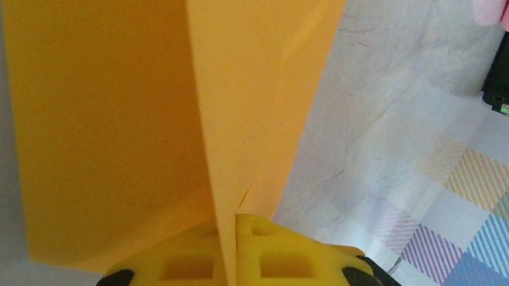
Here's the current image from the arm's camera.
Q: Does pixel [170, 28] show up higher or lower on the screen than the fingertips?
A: higher
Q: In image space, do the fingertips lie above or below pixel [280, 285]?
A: above
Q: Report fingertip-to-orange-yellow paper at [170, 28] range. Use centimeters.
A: 5.8 cm
